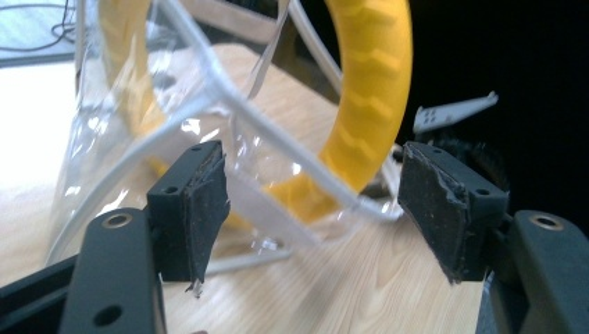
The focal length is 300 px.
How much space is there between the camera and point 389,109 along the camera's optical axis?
6.61 inches

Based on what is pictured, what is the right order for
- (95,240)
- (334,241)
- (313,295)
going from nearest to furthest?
(95,240) → (313,295) → (334,241)

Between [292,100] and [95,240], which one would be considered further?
[292,100]

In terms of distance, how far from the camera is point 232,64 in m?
0.58

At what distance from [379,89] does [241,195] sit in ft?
0.32

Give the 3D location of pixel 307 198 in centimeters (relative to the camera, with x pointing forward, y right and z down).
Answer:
(20.0, 0.9, 2.0)

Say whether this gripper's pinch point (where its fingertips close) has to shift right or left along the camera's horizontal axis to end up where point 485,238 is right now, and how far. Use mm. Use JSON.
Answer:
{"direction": "right", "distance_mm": 45}

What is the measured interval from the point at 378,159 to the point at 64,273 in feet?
0.51

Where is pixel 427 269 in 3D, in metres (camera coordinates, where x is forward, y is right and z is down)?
(0.344, 0.152, 0.117)

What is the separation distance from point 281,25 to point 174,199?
0.30 m

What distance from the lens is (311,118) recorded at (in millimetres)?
518

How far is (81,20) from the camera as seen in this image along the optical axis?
0.989ft

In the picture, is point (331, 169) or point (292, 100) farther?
point (292, 100)

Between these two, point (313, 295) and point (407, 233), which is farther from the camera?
point (407, 233)

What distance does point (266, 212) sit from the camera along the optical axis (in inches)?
7.09

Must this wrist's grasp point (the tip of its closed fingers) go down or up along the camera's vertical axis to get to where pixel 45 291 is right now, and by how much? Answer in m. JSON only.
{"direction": "down", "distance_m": 0.031}

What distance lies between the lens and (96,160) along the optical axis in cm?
30.9

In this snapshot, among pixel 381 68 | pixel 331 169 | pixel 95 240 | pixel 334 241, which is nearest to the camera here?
pixel 95 240

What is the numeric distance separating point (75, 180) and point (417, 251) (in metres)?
0.37

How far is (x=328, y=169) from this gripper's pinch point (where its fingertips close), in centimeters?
7.0

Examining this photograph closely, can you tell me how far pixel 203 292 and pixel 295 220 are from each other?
0.406 feet

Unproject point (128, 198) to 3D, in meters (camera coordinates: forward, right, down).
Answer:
(0.289, -0.160, 0.030)

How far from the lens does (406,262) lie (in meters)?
0.34

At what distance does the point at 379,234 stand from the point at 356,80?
24.2 centimetres

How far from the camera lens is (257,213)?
0.594 ft

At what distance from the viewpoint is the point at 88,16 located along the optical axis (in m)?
0.29

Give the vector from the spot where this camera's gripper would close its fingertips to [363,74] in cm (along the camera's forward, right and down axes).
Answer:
(5.7, 3.3, -4.6)
